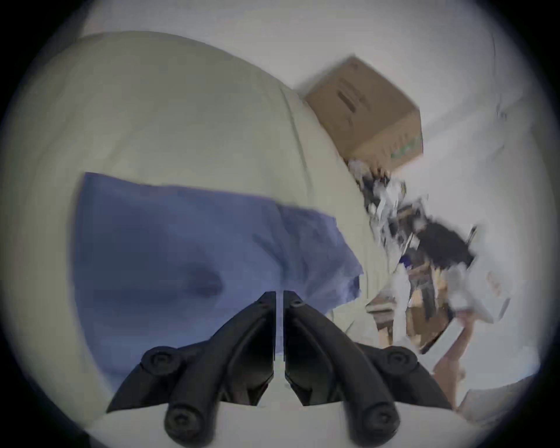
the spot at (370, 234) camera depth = 58 cm.
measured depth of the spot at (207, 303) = 13 cm.
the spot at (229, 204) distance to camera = 20 cm.
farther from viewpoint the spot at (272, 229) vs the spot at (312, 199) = The spot at (312, 199).
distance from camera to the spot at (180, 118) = 19 cm.
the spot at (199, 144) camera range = 20 cm.
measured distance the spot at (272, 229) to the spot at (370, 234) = 51 cm.
